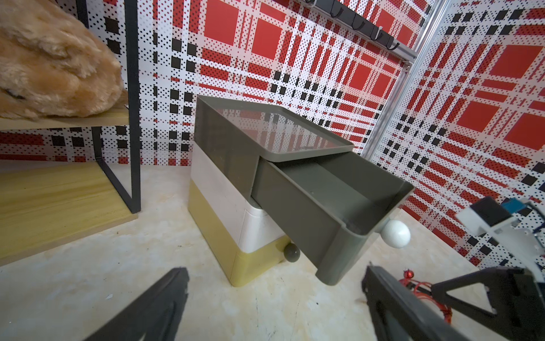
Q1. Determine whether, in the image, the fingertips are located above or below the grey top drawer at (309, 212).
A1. Below

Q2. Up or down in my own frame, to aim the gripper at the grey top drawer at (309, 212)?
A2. down

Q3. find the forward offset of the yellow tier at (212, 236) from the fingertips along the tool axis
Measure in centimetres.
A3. 17.7

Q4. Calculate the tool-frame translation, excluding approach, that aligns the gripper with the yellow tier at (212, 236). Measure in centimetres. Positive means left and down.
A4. (10.7, 15.4)

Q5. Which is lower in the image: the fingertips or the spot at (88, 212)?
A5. The fingertips

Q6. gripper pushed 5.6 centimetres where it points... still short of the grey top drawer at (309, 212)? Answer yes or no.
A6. Yes

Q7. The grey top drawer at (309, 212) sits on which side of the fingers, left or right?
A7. right

